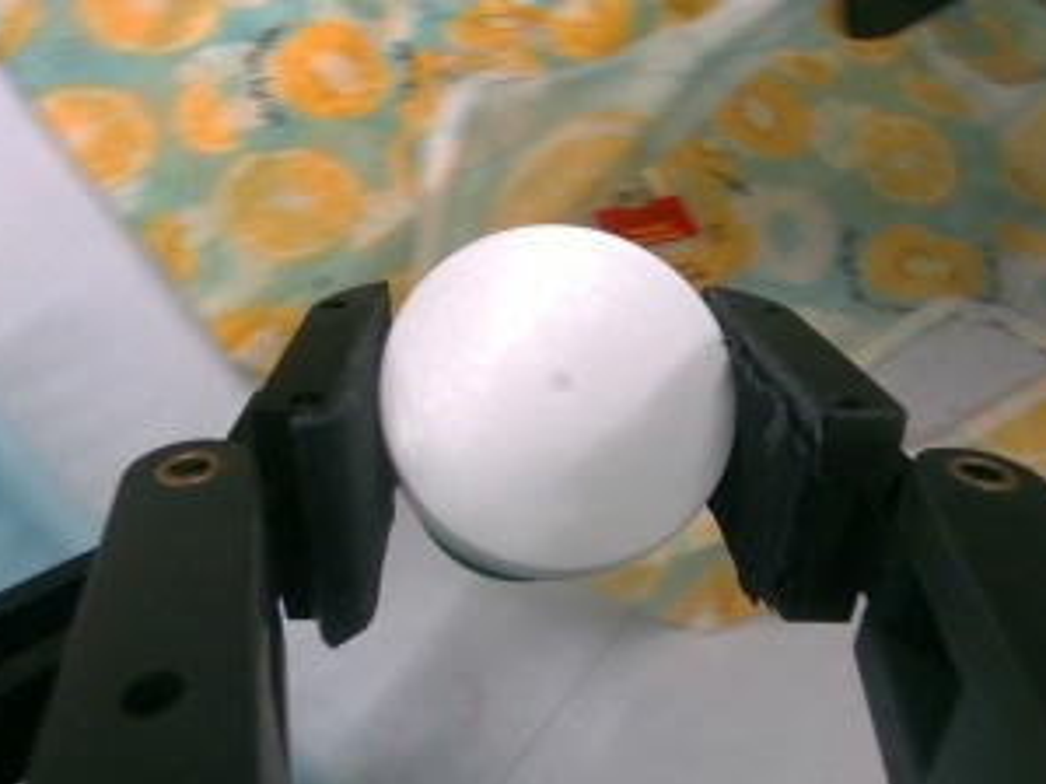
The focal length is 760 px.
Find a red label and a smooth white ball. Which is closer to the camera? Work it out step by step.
Red label: pixel (655, 222), depth: about 28.4 cm
Smooth white ball: pixel (557, 390), depth: about 9.5 cm
Compare the depths: 9.5 < 28.4
Answer: smooth white ball
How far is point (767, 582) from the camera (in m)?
0.088
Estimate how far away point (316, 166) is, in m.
0.271
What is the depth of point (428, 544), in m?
0.237
